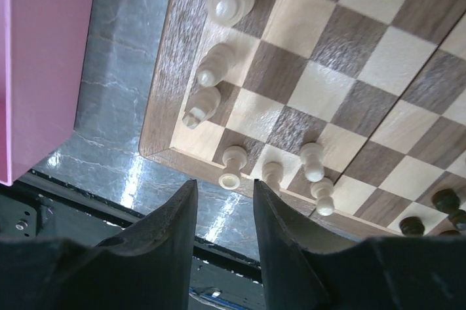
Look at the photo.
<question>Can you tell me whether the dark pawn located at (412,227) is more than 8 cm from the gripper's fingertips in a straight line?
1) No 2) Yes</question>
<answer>2</answer>
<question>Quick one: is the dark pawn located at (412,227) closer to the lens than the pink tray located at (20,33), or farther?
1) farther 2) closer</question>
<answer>1</answer>
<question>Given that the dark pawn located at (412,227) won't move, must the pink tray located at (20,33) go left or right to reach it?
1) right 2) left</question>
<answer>1</answer>
